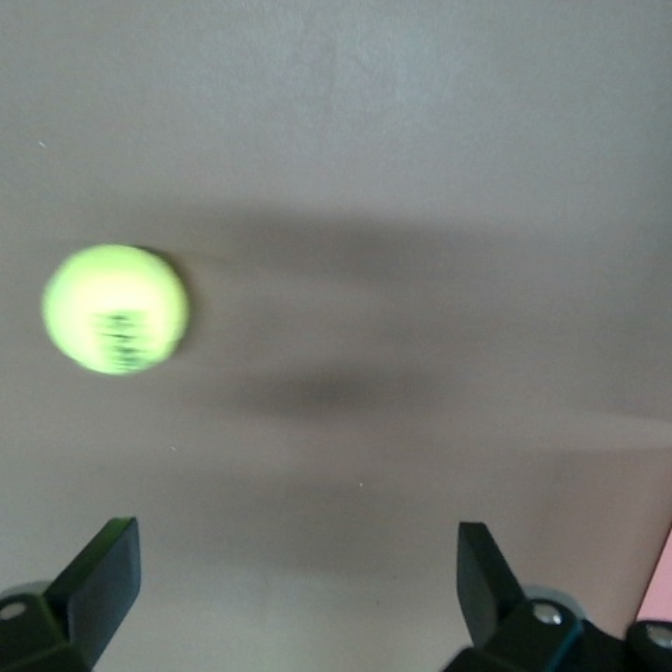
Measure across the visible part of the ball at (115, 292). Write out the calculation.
Real size ≈ 7.0 cm
Edges: (115, 245), (115, 374)
Size in the image = 374 − 245 = 129 px
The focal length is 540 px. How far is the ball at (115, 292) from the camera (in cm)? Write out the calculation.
Depth = focal length × real size ÷ size in the image = 540 × 7.0 ÷ 129 = 29.3 cm
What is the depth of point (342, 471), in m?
0.359
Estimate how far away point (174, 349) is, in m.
0.330
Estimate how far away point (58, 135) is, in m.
0.287
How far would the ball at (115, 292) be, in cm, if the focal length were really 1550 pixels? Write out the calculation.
Depth = focal length × real size ÷ size in the image = 1550 × 7.0 ÷ 129 = 84.1 cm
